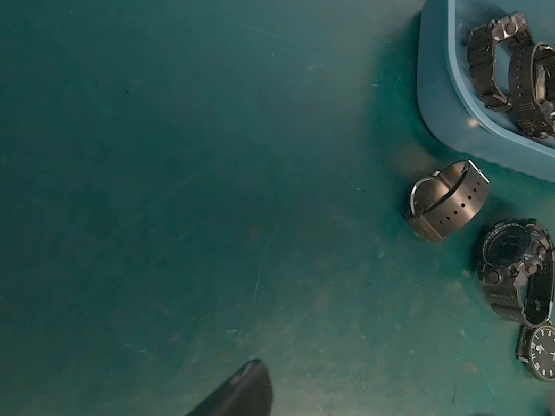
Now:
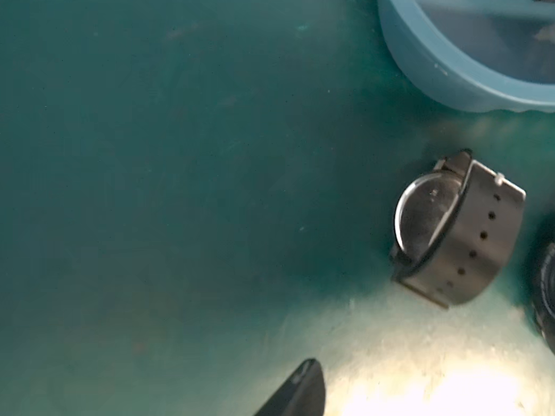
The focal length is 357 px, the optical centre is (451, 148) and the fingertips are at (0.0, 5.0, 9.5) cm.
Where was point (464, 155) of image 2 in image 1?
[453, 167]
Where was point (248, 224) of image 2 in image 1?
[329, 176]
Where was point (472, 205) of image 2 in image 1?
[467, 182]
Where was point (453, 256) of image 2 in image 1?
[451, 205]
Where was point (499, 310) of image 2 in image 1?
[456, 269]
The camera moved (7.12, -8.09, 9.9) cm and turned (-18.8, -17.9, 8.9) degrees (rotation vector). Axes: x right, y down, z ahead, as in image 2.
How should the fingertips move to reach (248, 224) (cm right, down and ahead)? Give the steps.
Match in image 1: (329, 176)
Lens distortion: small
With the camera's turn undone = (329, 176) rotated by (18.8, 17.9, -8.9) degrees = (441, 68)
Parallax in x = 441 - 248 = 193 px
Pixels from centre = 441 - 451 = -10 px
Depth = (focal length · move right - pixels from centre · move ahead) / parallax = (357 · 7.12 - (-10) · 9.9) / 193 = (2541.84 - (-99)) / 193 = 2640.84 / 193 = 13.7 cm
Right of the camera ≈ -7.8 cm
Down from the camera ≈ 2.7 cm
Offset = (right, down, depth) - fingertips = (-7.8, 2.7, 13.7) - (0.0, 5.0, 9.5) = (-7.8, -2.3, 4.2) cm
Between the fingers? no
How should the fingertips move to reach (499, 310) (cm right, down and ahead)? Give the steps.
Match in image 1: (456, 269)
Lens distortion: small
With the camera's turn undone = (456, 269) rotated by (18.8, 17.9, -8.9) degrees = (579, 139)
Parallax in y = 139 - 310 = -171 px
Pixels from centre = 139 - 148 = -9 px
Depth = (focal length · move down - pixels from centre · move ahead) / parallax = (357 · (-8.09) - (-9) · 9.9) / (-171) = (-2888.13 - (-89.1)) / (-171) = -2799.03 / (-171) = 16.4 cm
Right of the camera ≈ 2.2 cm
Down from the camera ≈ 6.9 cm
Offset = (right, down, depth) - fingertips = (2.2, 6.9, 16.4) - (0.0, 5.0, 9.5) = (2.2, 1.9, 6.9) cm
Between the fingers? no
